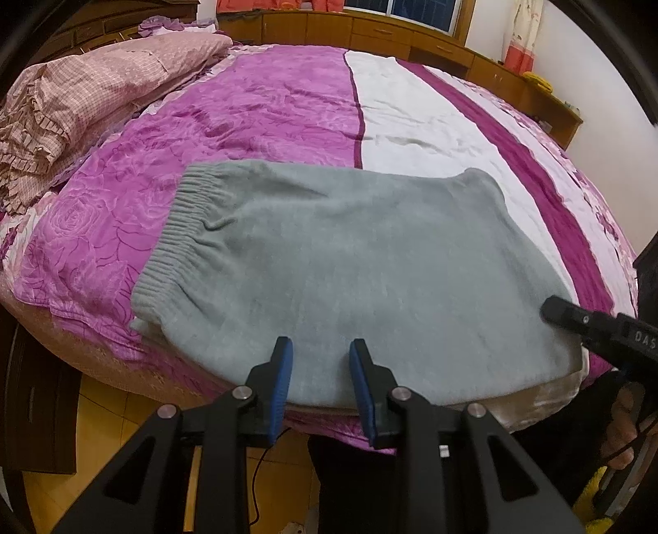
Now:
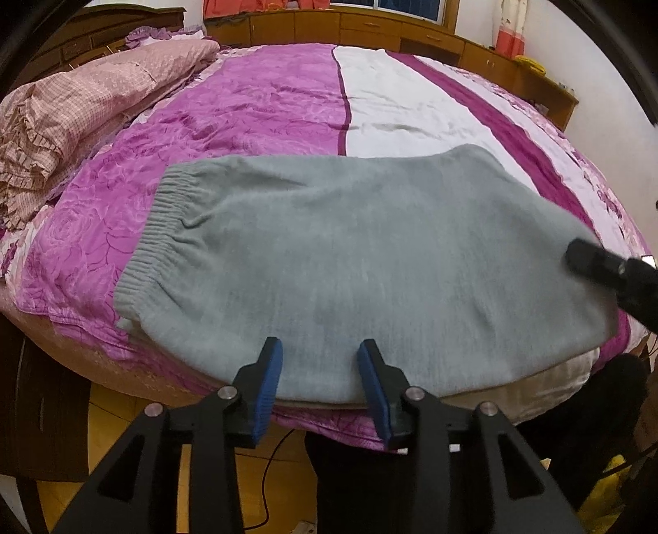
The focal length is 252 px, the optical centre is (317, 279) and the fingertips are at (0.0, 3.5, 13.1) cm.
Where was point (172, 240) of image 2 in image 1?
[194, 241]
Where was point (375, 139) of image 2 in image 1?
[389, 152]
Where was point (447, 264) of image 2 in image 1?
[458, 283]
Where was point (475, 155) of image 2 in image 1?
[483, 185]
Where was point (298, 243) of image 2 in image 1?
[321, 254]
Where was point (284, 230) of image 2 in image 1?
[307, 240]
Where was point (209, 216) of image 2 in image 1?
[231, 220]
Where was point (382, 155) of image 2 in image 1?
[398, 171]
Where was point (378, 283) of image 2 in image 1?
[396, 297]
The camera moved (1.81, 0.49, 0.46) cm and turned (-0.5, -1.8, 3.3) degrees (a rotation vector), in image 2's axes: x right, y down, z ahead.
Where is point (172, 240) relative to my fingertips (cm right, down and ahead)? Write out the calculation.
Match in image 1: (194, 241)
Lens distortion: too large to triangulate
Estimated depth ~ 13.5 cm
Right of the camera ~ -8.9 cm
Down from the camera ~ -2.4 cm
From the fingertips = (right, down, depth) - fingertips = (-8.9, -2.4, 13.5) - (0.0, 3.5, 13.1) = (-8.9, -5.9, 0.4) cm
Between the fingers? no
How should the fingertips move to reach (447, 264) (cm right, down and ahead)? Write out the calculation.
Match in image 1: (458, 283)
Lens distortion: too large to triangulate
Estimated depth ~ 14.6 cm
Right of the camera ~ 8.3 cm
Down from the camera ~ -1.0 cm
From the fingertips = (right, down, depth) - fingertips = (8.3, -1.0, 14.6) - (0.0, 3.5, 13.1) = (8.3, -4.5, 1.5) cm
Between the fingers? no
